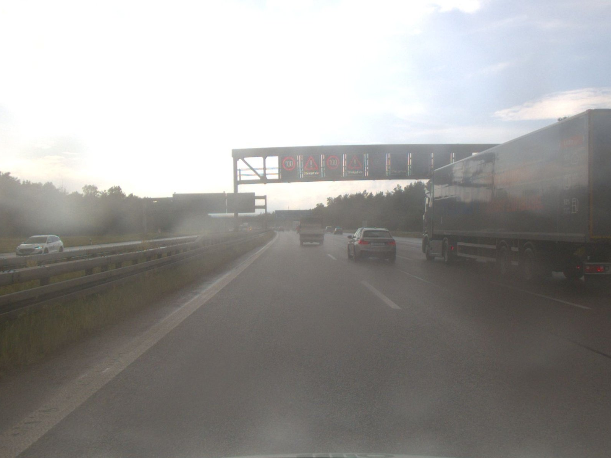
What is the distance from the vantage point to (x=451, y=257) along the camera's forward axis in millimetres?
24306

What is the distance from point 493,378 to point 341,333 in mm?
3117

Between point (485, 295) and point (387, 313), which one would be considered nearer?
point (387, 313)

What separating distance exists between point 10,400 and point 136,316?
492 cm

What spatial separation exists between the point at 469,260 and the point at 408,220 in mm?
2927

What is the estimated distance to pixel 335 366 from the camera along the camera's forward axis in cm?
678

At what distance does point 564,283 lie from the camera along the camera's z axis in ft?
42.1

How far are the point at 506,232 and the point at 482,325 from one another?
393 inches

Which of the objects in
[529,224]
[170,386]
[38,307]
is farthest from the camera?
[529,224]

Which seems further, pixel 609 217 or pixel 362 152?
pixel 362 152

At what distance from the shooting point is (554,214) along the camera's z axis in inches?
507

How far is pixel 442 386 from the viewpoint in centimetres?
598

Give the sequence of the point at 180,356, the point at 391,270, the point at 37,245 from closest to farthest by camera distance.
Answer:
the point at 180,356 → the point at 391,270 → the point at 37,245

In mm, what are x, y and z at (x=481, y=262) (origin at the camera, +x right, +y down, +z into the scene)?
(6936, 1268, 24182)

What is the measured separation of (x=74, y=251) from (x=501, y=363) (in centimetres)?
1310

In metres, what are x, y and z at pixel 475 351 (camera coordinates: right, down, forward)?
(2.09, 1.43, 7.57)

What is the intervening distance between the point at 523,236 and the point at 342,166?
1424 inches

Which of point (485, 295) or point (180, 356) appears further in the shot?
point (485, 295)

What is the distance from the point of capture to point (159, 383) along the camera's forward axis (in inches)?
236

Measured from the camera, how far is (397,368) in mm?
6606

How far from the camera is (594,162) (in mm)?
12628

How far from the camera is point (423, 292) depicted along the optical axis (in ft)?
47.4

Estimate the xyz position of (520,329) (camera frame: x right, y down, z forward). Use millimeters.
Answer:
(3195, 1425, 9137)
